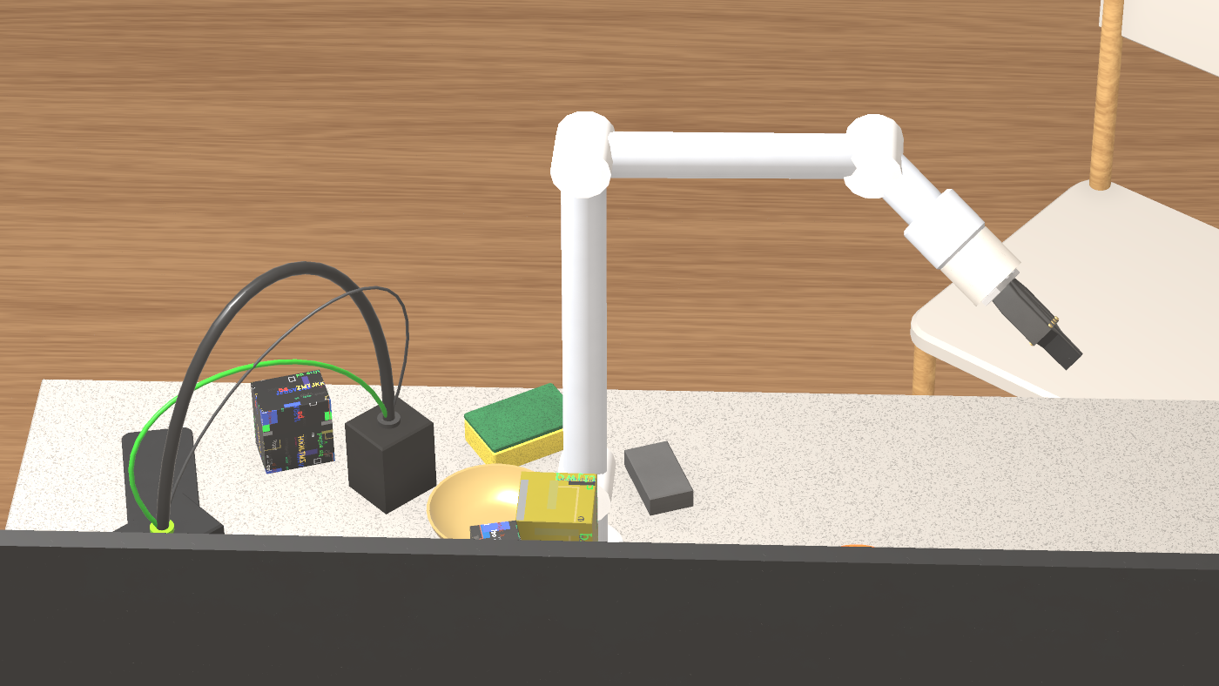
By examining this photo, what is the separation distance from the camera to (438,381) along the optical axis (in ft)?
18.115

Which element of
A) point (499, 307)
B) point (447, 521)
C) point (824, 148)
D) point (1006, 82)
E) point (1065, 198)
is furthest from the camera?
point (1006, 82)

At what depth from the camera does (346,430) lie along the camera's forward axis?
12.847ft

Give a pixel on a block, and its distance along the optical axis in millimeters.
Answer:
[658, 478], 3934 millimeters

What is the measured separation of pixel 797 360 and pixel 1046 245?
2.123 feet

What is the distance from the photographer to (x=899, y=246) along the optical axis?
5.757 metres

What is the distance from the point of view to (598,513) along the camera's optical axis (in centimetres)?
377.9

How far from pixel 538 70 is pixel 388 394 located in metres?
2.296

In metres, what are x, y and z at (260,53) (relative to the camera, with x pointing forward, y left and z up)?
(6.171, 0.547, 0.454)

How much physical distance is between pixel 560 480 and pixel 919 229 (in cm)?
40.7

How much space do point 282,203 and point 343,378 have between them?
433 mm

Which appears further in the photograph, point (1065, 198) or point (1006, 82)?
point (1006, 82)

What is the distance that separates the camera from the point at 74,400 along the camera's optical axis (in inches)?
160.57

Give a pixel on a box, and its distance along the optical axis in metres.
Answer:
[292,421], 3.949 metres

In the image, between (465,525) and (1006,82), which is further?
(1006,82)

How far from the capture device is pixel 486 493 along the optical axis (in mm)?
3938

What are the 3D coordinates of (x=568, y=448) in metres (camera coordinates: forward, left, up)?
(3.751, 0.039, -0.101)

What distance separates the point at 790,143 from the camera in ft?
11.867

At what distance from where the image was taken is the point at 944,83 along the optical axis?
6.087m
